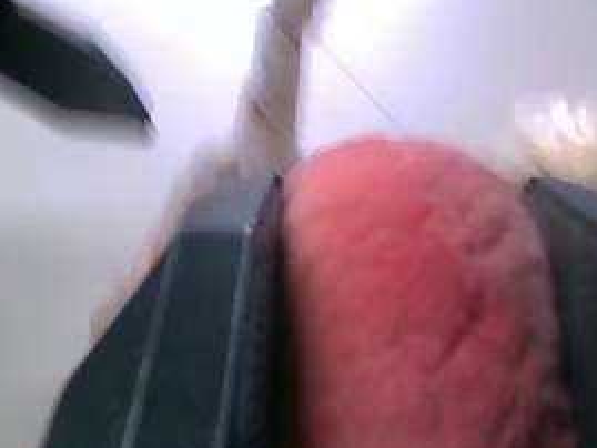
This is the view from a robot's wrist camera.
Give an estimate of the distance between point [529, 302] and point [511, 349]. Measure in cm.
0.6 cm
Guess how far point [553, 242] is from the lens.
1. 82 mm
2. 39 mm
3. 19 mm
1. 82 mm
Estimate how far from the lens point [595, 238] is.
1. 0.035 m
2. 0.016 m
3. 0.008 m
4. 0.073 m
4. 0.073 m
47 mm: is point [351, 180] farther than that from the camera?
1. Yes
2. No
1. Yes
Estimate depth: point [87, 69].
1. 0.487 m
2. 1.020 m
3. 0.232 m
3. 0.232 m
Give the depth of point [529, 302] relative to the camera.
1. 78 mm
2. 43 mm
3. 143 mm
1. 78 mm
